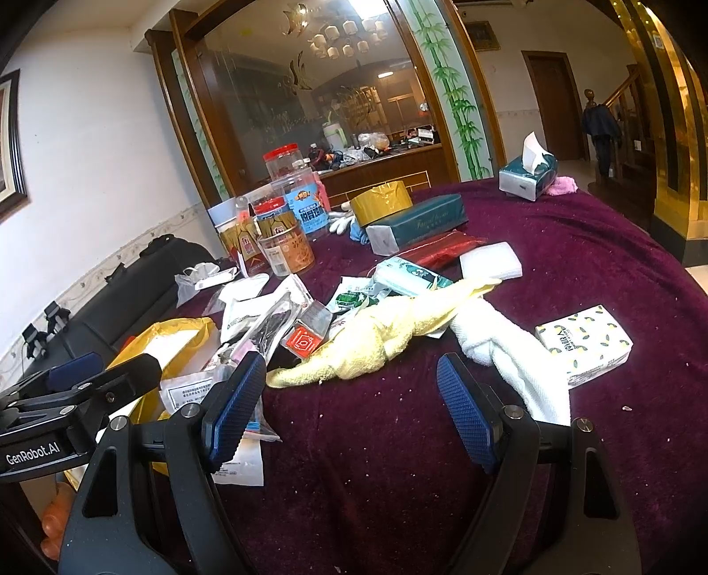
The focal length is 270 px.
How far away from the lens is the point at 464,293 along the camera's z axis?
0.213 meters

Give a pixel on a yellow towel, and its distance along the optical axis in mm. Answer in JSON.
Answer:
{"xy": [376, 341], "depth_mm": 207}

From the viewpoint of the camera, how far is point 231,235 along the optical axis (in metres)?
0.500

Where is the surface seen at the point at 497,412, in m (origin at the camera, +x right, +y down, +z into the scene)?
(0.047, 0.039, 0.072)

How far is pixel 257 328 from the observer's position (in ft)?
0.742

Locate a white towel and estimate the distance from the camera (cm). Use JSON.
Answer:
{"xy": [509, 354], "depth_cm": 15.6}

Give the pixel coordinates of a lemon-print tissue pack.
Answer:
[584, 342]

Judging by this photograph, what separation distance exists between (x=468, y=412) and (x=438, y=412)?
10.4 cm

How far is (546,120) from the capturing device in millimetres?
2633

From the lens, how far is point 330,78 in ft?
3.560

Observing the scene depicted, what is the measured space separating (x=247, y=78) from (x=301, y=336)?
1.665 meters

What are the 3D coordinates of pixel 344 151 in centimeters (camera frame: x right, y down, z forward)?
(-3.1, -67.3, 121.6)

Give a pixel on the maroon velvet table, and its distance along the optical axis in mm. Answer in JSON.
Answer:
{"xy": [575, 248], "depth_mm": 265}

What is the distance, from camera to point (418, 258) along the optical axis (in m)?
0.330

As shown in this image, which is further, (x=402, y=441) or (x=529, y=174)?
(x=529, y=174)

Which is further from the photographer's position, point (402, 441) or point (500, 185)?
point (500, 185)

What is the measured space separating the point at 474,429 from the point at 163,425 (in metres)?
0.102

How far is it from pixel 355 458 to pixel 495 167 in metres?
1.363

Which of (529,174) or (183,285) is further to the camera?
(183,285)

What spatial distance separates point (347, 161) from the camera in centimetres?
117.1

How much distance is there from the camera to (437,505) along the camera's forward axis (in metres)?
0.114
